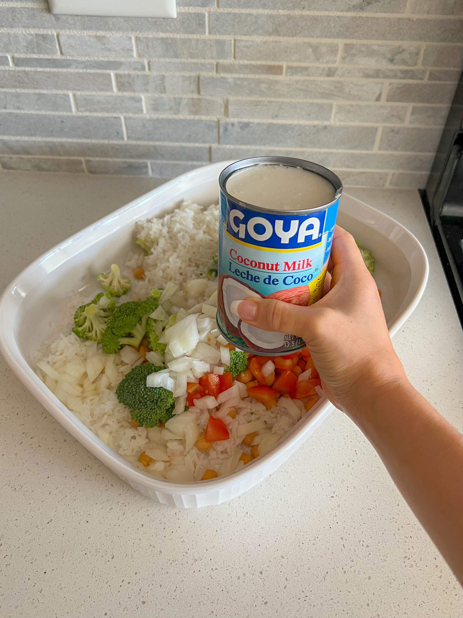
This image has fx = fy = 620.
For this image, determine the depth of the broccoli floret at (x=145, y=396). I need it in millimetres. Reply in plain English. Roughly 465 mm from the viewpoint.
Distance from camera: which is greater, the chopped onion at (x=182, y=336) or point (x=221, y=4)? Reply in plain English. Farther: point (x=221, y=4)
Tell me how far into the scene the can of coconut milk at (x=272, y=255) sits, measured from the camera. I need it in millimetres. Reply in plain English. It's 372 mm away.
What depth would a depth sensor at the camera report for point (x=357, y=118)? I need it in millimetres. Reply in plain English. Roughly 703 mm.
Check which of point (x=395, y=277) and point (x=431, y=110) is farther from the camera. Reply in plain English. Point (x=431, y=110) is further.
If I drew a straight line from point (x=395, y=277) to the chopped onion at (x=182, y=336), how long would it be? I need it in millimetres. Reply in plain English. I get 217 mm.
